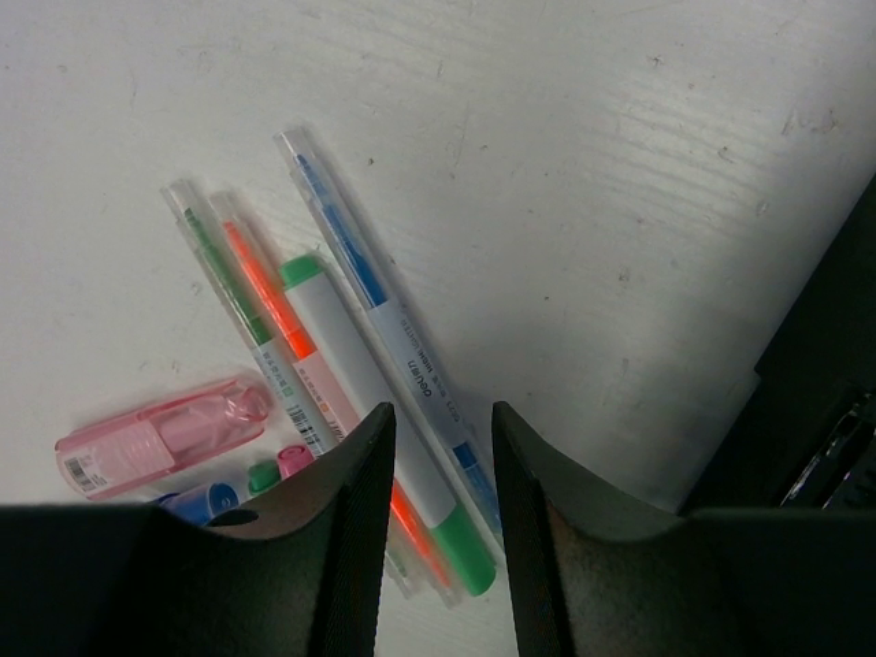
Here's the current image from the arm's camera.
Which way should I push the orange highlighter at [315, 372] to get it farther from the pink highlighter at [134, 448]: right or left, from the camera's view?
right
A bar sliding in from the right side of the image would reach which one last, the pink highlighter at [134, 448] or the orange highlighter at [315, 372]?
the pink highlighter
